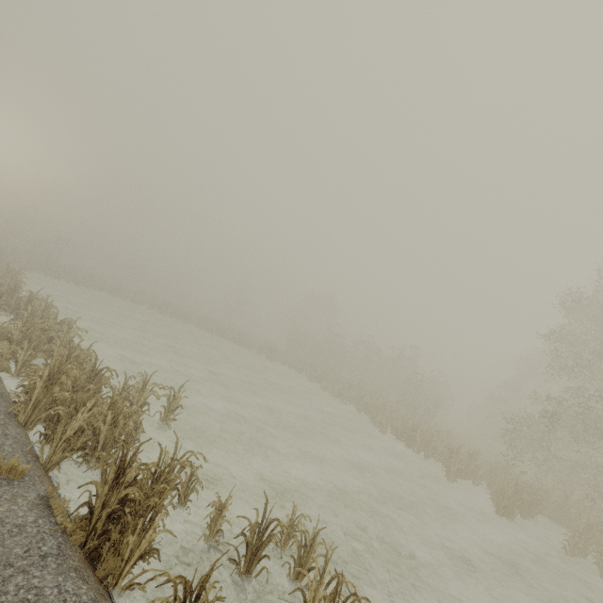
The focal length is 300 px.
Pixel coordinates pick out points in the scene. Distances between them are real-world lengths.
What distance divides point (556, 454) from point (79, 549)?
72.0 feet

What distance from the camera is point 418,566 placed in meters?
7.67

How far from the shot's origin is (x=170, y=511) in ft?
21.0

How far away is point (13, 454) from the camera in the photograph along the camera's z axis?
16.4 feet

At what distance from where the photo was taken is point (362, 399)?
2327cm

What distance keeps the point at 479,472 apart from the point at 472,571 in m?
8.74

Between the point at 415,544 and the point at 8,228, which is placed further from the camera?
the point at 8,228

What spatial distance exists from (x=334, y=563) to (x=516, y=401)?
104ft

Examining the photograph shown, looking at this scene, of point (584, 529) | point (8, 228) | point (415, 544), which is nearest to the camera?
point (415, 544)

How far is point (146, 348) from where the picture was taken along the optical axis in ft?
67.0

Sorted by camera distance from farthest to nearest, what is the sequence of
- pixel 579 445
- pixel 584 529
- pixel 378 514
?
1. pixel 579 445
2. pixel 584 529
3. pixel 378 514

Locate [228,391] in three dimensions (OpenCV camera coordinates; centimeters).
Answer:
(-426, 525, 1759)

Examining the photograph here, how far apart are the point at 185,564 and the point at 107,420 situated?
3.09 m

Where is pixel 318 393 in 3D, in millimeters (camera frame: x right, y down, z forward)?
(1608, 8474, 27812)

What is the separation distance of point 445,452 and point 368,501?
7880 mm

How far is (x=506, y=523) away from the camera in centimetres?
1260

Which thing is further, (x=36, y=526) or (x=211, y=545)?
(x=211, y=545)

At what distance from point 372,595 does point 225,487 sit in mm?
4073

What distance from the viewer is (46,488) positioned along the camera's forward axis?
4746 mm

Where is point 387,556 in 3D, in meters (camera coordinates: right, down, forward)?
(2.18, 6.45, 7.63)

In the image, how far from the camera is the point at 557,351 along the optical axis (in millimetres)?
15148

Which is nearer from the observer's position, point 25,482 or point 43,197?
point 25,482
